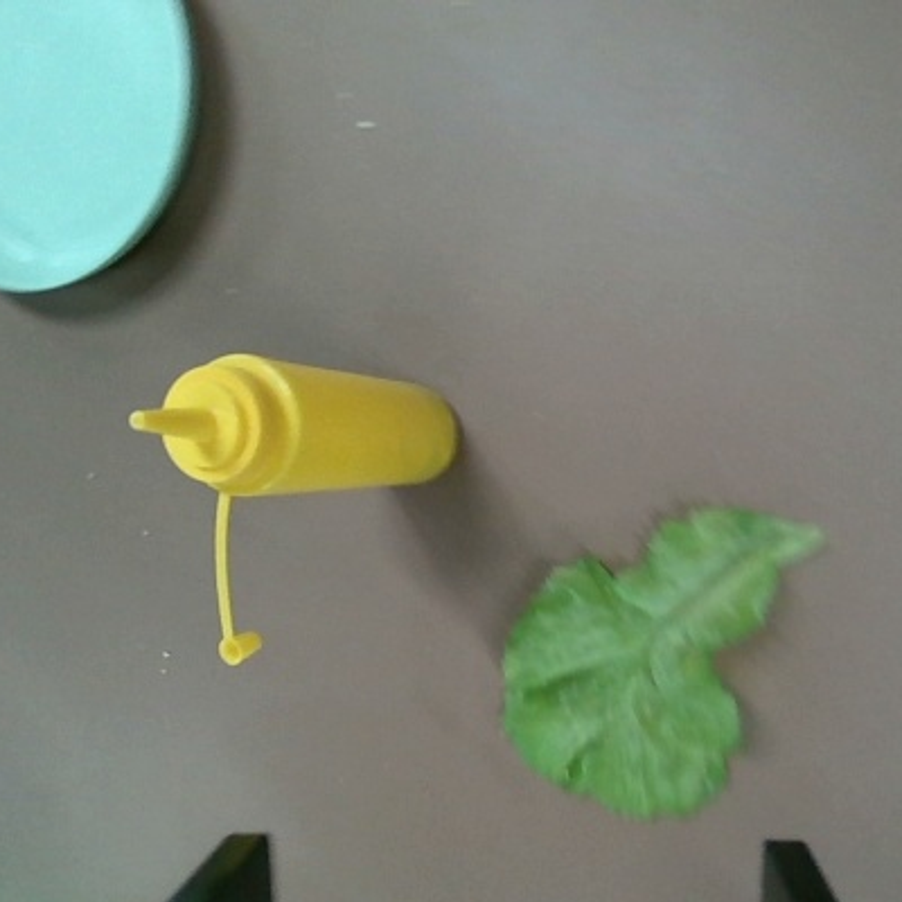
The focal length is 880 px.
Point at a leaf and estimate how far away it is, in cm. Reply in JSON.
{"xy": [618, 704], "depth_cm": 39.7}
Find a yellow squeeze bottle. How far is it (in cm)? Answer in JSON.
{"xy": [253, 427], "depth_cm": 27.8}
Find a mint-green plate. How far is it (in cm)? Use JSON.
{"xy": [28, 122], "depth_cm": 45.4}
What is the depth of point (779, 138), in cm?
36.0
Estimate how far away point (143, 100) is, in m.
0.43
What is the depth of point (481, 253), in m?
0.40
